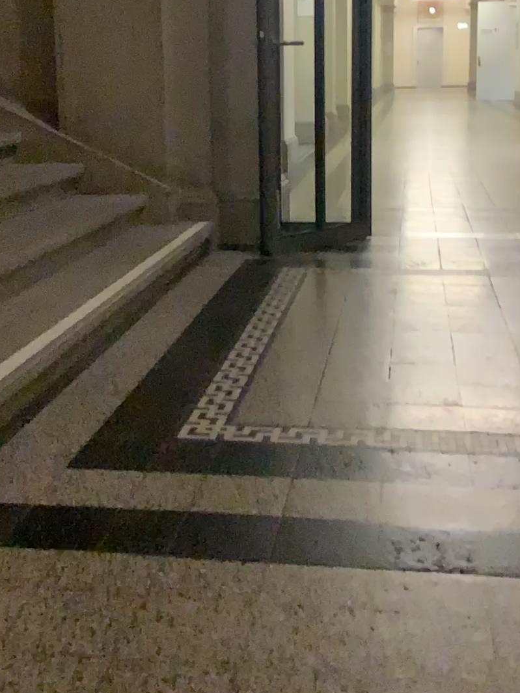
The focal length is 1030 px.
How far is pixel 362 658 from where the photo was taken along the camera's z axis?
66.1 inches

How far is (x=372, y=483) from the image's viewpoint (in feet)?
7.71

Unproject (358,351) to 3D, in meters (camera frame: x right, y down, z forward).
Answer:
(0.32, 0.01, 3.37)

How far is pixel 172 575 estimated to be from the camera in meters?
1.96

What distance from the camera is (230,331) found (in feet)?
11.8

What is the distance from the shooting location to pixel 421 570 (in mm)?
1956

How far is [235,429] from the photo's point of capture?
2.69 meters

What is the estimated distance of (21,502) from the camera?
7.29ft

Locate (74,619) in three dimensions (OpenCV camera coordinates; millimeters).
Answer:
(-313, 457, 1808)

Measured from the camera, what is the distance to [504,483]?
7.66ft

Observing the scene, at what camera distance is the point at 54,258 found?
3970 millimetres

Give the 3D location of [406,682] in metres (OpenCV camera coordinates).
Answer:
(0.22, 0.50, 1.61)
